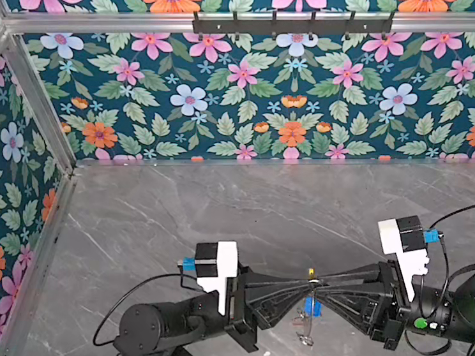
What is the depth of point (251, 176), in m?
1.202
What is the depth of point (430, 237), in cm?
52.0
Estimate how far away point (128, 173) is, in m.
1.222
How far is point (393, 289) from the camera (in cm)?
54.8
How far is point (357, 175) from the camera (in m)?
1.211
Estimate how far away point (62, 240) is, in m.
1.087
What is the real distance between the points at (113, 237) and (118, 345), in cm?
58.6
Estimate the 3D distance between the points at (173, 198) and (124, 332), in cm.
64.8
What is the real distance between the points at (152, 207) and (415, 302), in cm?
76.1
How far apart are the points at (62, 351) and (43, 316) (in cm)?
9.4
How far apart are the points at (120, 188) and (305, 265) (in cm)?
51.1
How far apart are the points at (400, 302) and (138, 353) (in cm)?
30.1
